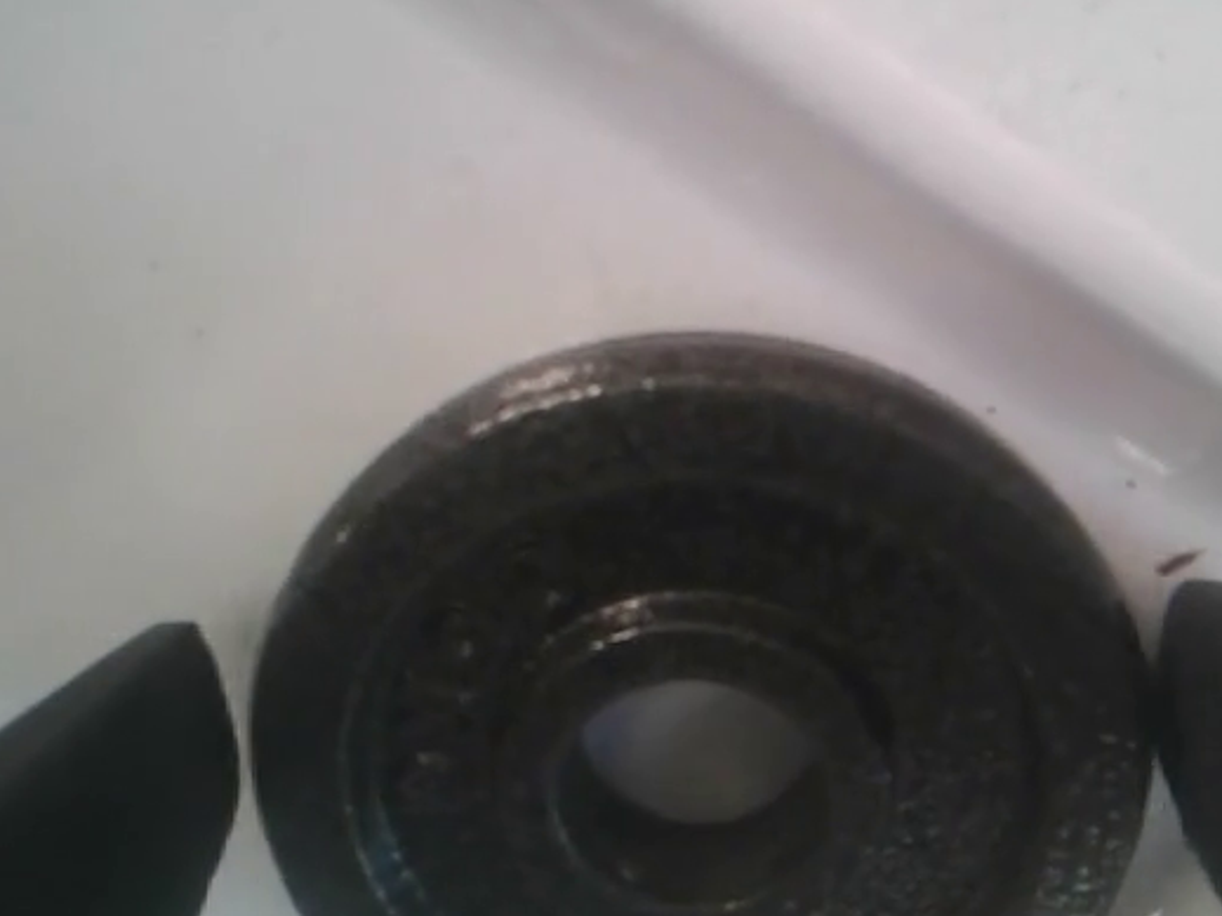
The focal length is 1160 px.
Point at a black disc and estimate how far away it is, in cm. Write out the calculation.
Pixel: (771, 519)
Edges: (255, 704), (1142, 698)
Apparent span = √((1142 - 255)² + (704 - 698)²) = 887 px
Physical span ≈ 8.1 cm
Depth = focal length · physical span / apparent span = 1160 · 8.1 / 887 = 10.6 cm
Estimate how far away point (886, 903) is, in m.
0.113
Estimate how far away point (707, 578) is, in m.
0.103
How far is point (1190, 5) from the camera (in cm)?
9.8
